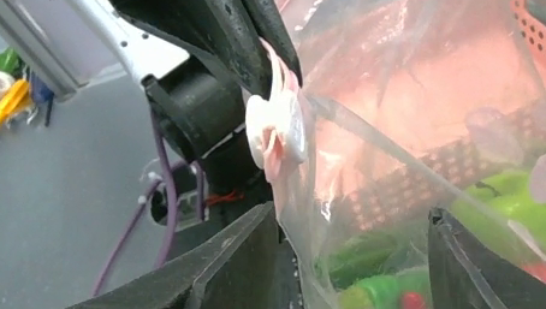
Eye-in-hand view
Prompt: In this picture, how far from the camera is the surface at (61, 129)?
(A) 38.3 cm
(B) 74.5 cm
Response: (B)

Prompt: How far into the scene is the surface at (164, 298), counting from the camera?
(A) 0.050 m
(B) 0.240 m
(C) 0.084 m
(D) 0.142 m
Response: (C)

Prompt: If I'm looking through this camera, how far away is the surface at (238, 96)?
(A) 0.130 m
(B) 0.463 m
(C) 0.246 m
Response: (B)

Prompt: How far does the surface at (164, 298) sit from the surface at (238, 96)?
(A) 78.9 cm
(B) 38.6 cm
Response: (B)

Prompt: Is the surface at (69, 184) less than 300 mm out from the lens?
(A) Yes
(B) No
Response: (B)

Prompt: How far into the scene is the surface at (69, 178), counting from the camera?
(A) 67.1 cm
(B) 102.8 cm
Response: (A)

